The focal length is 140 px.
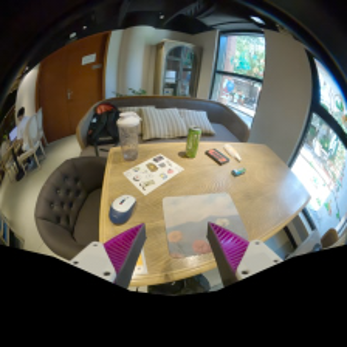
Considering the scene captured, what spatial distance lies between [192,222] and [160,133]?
1.027 meters

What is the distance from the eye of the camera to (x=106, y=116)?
1.212m

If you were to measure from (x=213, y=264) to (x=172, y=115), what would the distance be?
55.39 inches

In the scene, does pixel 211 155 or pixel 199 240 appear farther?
pixel 211 155

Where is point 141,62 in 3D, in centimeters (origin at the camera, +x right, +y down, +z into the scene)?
(-65.8, -226.8, 200.9)

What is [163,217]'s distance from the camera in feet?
1.322

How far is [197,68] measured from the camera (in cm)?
214.2

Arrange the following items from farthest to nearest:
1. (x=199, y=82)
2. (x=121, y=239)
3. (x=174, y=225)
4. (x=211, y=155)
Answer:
(x=199, y=82) → (x=211, y=155) → (x=174, y=225) → (x=121, y=239)

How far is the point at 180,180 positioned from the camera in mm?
534

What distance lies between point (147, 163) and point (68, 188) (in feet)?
1.673

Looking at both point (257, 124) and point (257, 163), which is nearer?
point (257, 163)

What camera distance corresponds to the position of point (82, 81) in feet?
6.050

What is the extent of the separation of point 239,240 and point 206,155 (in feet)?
2.045

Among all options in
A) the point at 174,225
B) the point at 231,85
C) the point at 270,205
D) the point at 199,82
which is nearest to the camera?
the point at 174,225

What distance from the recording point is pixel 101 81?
2.065 metres

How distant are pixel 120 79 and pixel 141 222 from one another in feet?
9.549

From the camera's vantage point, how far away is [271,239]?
39.56 inches

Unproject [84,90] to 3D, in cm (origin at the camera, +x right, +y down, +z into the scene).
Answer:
(-194.3, -179.6, 200.9)

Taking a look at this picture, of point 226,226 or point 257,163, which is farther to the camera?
point 257,163

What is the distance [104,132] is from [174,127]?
0.690 m

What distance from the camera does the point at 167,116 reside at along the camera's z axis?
53.40 inches

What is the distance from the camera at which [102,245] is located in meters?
0.092

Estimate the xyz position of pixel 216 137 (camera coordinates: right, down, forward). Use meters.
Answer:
(0.454, -0.387, 1.372)
